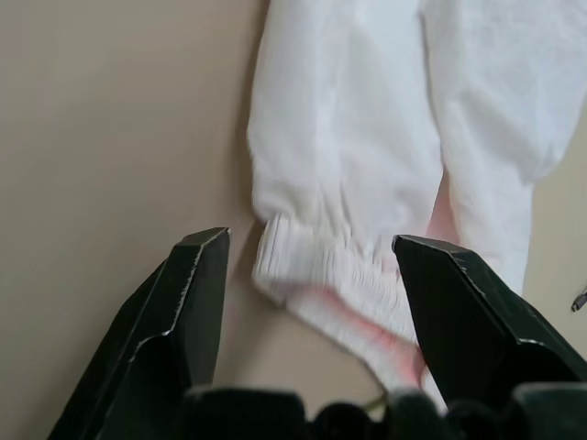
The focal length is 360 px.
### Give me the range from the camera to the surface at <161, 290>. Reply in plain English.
The surface at <161, 290> appears at a camera distance of 66 millimetres.

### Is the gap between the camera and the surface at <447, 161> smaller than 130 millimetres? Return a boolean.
false

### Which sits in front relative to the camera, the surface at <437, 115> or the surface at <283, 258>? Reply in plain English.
Of the surface at <437, 115> and the surface at <283, 258>, the shallower in depth is the surface at <283, 258>.

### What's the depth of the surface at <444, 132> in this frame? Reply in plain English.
The surface at <444, 132> sits 167 millimetres from the camera.

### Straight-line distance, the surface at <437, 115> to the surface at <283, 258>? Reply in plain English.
The distance separating the surface at <437, 115> and the surface at <283, 258> is roughly 104 millimetres.

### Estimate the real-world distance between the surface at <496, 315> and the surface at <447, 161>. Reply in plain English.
The segment joining the surface at <496, 315> and the surface at <447, 161> has a length of 122 millimetres.

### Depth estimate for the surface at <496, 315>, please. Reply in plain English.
The depth of the surface at <496, 315> is 61 millimetres.

